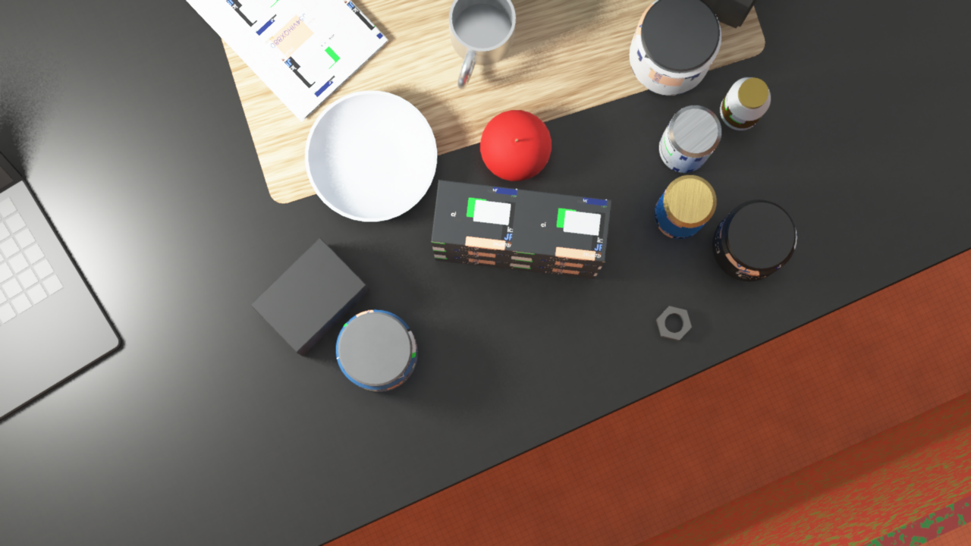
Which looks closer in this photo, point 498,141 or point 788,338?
point 498,141

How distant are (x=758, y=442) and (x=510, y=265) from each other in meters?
0.990

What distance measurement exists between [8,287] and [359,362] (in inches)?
15.38

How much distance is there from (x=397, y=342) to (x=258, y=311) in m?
0.146

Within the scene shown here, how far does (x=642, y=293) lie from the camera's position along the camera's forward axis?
2.502 metres

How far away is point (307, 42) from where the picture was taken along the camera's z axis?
250.8 centimetres

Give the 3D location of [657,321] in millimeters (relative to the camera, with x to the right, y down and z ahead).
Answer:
(180, 50, 2490)

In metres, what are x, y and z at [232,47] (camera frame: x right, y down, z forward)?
(-0.267, -0.238, 2.507)

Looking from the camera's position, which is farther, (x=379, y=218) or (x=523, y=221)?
(x=379, y=218)

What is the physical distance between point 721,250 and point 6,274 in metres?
0.744

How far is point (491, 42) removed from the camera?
8.253ft

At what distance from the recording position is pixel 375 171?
98.60 inches

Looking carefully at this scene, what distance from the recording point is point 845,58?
2.522m

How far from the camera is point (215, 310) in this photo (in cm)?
249.9

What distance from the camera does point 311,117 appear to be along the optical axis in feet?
8.244

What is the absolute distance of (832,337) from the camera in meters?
3.360

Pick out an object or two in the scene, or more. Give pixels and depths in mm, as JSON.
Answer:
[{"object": "can", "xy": [689, 139], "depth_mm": 2380}, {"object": "nut", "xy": [683, 318], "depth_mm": 2483}]

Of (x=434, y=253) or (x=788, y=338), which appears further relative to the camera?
(x=788, y=338)
